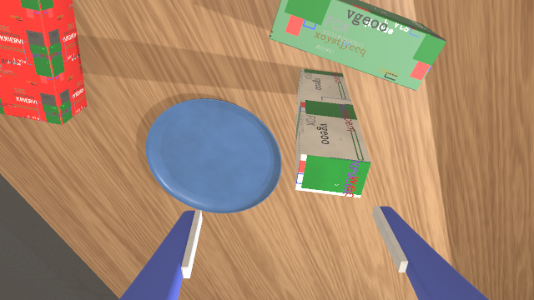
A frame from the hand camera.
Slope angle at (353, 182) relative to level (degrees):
0
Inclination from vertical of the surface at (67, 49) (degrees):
0
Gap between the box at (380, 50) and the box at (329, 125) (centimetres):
3.5
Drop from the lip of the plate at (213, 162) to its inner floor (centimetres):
1.4
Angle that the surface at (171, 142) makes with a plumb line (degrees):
90
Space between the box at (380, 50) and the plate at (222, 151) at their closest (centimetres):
13.1
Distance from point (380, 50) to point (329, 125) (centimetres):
11.3
